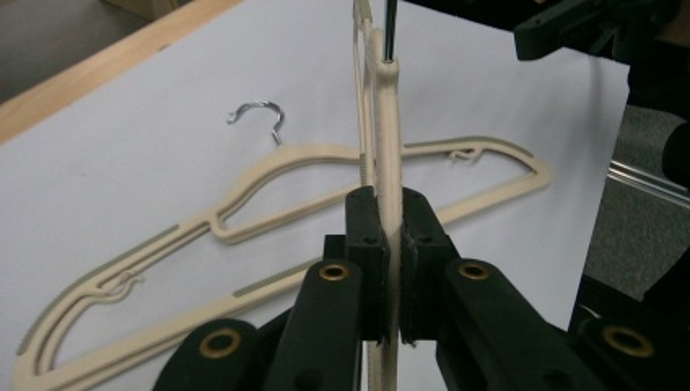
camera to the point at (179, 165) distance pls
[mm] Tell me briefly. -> 322 mm.
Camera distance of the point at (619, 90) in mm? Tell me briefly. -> Estimated at 386 mm.
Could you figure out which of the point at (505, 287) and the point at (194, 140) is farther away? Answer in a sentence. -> It would be the point at (194, 140).
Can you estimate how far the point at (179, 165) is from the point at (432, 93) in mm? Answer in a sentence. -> I get 267 mm.
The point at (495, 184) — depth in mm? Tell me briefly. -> Looks like 312 mm.
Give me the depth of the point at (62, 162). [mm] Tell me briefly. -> About 323 mm.
